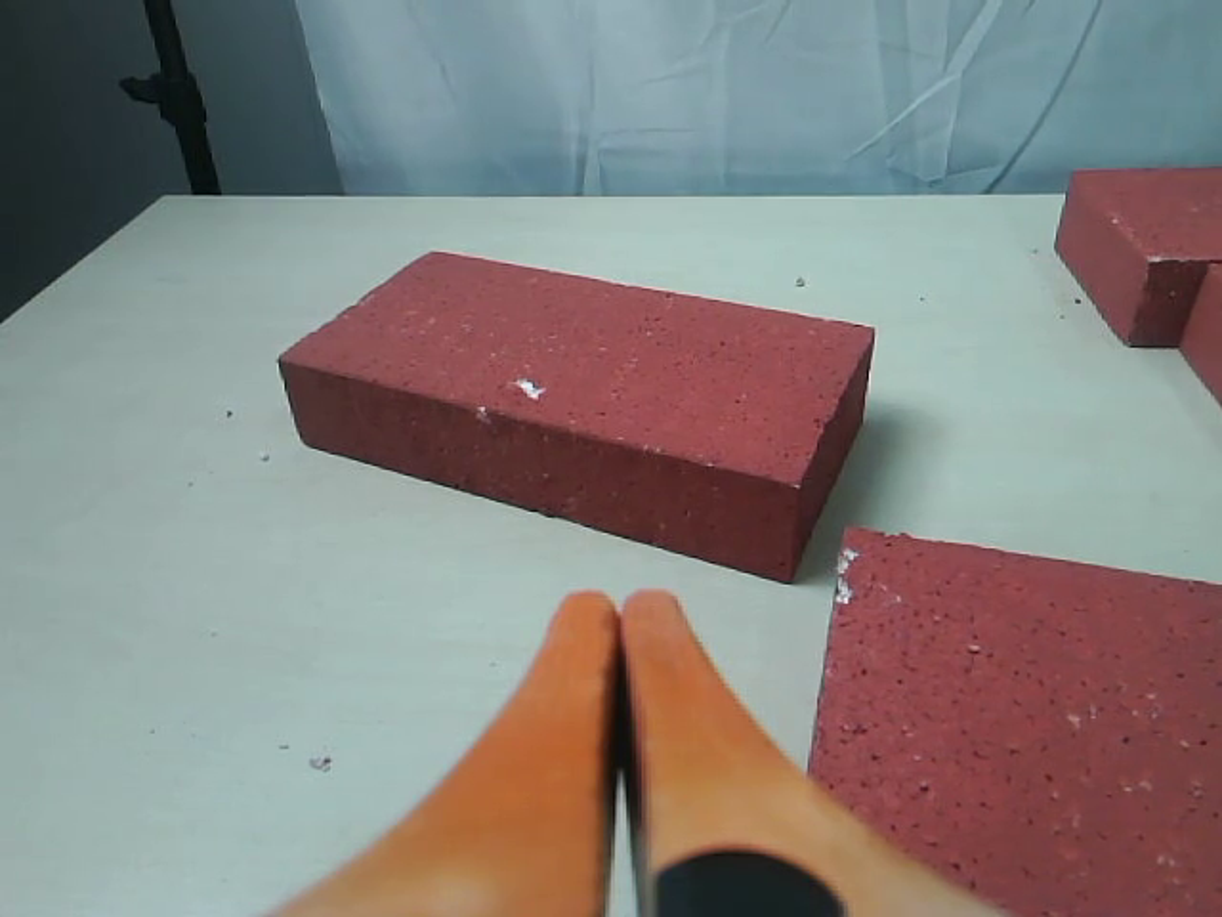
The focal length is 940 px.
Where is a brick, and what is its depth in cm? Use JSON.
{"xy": [684, 425], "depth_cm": 36.2}
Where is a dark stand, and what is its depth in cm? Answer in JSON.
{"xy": [172, 90], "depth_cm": 70.8}
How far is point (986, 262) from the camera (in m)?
0.57
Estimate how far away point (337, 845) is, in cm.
27.9
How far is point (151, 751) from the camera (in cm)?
30.9
